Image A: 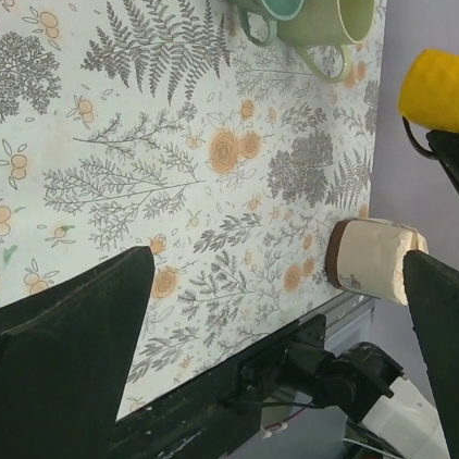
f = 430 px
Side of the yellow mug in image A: right.
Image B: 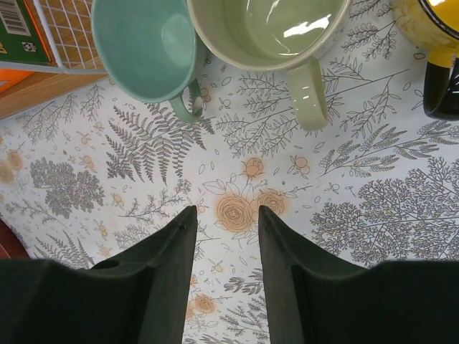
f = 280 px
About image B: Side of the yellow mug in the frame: right.
